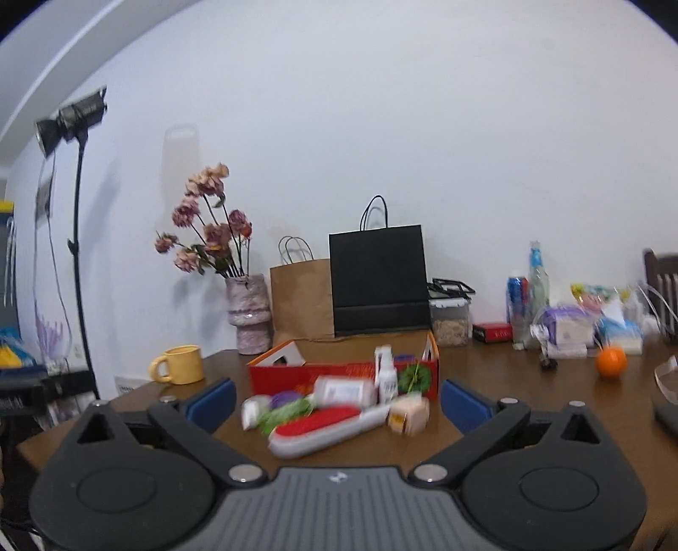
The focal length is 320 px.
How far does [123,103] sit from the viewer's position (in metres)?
1.10

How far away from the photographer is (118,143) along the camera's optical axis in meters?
1.13

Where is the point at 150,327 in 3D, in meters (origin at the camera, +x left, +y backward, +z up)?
(0.803, -1.162, -0.091)

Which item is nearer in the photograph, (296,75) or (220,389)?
(220,389)

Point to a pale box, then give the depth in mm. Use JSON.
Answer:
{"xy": [409, 413], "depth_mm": 383}

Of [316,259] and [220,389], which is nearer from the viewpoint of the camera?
[220,389]

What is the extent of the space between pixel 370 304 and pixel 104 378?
145.0 centimetres

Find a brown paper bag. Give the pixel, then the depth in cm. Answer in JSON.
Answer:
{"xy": [301, 301], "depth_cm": 91.5}

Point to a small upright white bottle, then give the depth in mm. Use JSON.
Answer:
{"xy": [384, 375], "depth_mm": 462}

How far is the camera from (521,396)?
429 mm

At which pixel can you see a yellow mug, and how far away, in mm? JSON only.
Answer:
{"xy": [180, 365], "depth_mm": 658}

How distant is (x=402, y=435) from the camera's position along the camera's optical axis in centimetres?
38.2

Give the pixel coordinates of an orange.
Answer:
(611,361)

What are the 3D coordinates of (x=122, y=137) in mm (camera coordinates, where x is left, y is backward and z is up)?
(1076, -1118, 835)

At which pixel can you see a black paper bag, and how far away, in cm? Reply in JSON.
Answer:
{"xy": [377, 280], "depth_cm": 81.5}

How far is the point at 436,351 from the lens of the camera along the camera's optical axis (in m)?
0.51

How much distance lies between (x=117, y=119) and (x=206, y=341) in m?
1.29

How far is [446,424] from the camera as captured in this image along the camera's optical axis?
0.39 m

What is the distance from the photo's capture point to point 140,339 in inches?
46.69

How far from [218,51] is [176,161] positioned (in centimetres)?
54.3

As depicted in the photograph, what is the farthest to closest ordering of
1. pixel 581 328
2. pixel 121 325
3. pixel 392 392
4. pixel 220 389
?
1. pixel 121 325
2. pixel 581 328
3. pixel 392 392
4. pixel 220 389

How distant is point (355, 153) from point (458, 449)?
0.97 metres

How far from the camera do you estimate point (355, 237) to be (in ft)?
2.70
